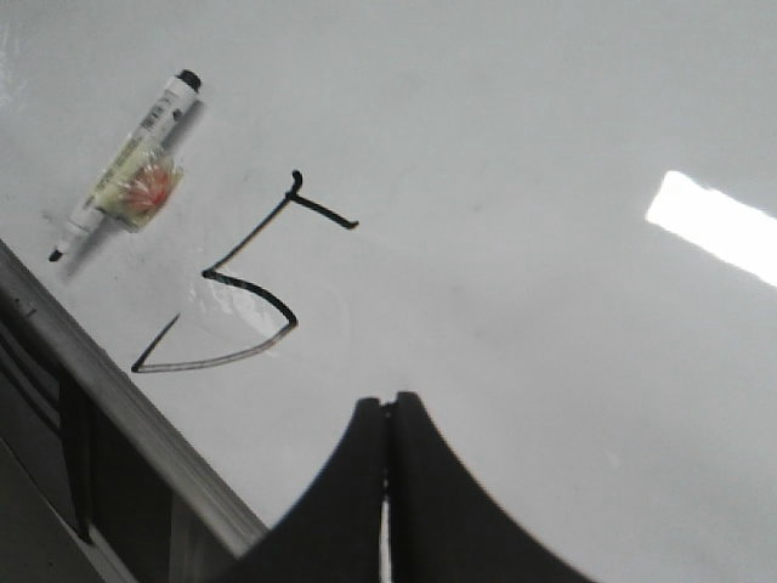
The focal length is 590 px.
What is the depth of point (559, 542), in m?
0.238
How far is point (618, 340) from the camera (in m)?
0.251
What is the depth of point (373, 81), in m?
0.324
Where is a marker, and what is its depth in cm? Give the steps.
Position in the image: (179, 96)
Edge pixels: (57, 260), (193, 75)
Span in pixels = √((193 − 57)² + (260 − 75)²) = 230 px
Actual span ≈ 12.9 cm
Depth = focal length × actual span / span in pixels = 590 × 12.9 / 230 = 33.1 cm
